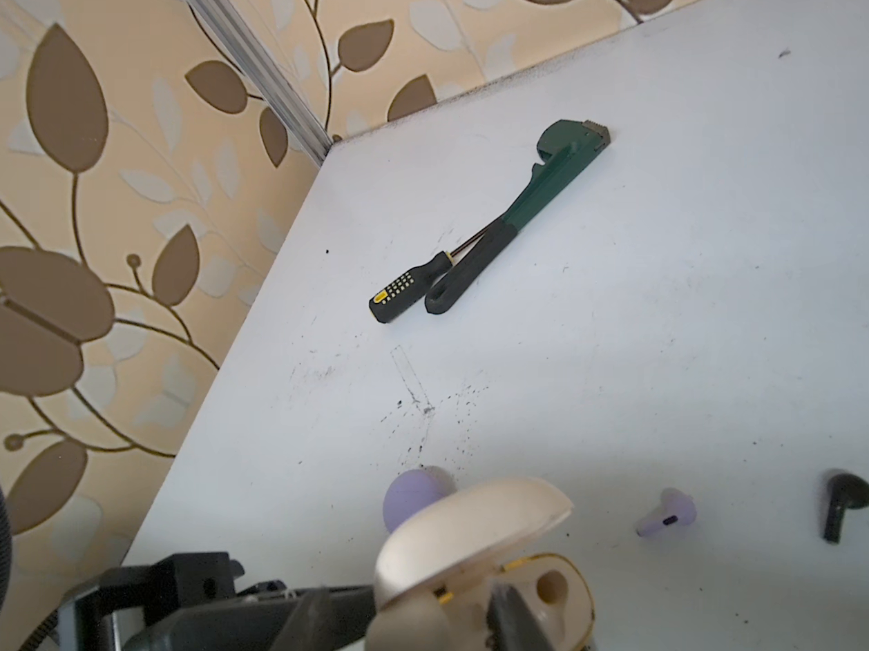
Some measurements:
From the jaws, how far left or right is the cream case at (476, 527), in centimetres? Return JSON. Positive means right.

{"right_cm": 1.6}

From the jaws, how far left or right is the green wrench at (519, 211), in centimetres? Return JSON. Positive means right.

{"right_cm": 10.7}

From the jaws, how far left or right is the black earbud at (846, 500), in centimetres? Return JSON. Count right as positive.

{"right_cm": 21.0}

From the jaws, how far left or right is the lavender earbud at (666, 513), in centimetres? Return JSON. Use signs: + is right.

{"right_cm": 14.3}

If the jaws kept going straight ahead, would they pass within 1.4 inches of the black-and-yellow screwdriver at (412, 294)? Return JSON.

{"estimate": false}

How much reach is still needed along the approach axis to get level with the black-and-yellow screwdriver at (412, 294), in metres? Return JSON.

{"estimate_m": 0.367}

